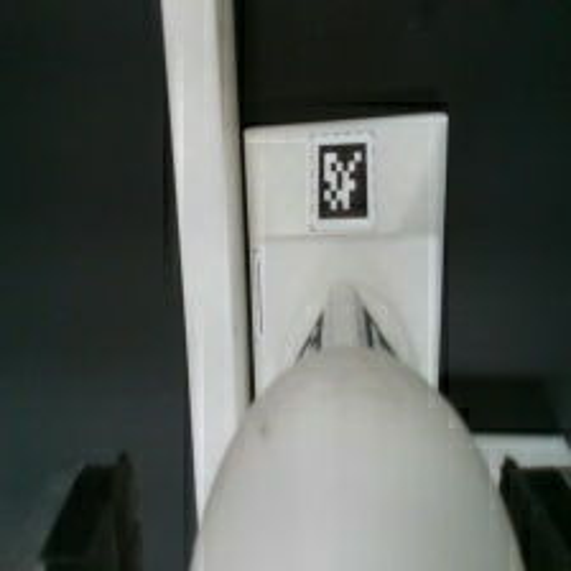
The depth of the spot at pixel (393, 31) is 17.3 cm.
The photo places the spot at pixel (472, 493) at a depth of 6.2 cm.
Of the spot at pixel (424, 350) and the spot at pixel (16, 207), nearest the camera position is the spot at pixel (424, 350).
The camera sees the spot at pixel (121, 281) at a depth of 20.5 cm.
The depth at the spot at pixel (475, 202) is 18.1 cm.
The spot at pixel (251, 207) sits 18.3 cm from the camera.
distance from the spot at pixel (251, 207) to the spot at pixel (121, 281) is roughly 7.4 cm
